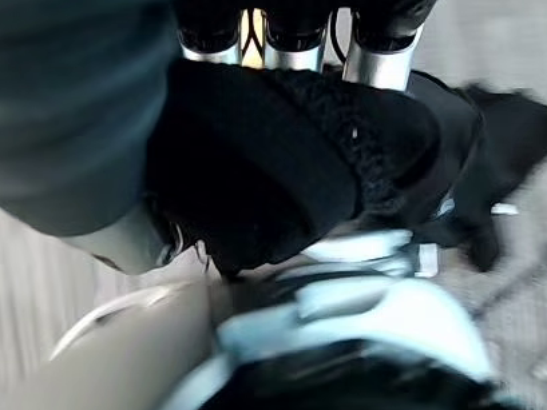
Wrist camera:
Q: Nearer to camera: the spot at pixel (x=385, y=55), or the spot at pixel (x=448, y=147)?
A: Pretty sure it's the spot at pixel (x=385, y=55).
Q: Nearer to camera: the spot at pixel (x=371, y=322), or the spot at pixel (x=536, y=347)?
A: Pretty sure it's the spot at pixel (x=371, y=322).
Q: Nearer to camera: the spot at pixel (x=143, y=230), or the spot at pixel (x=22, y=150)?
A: Pretty sure it's the spot at pixel (x=22, y=150).
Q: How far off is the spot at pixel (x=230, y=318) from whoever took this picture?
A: Looks like 10.5 cm.
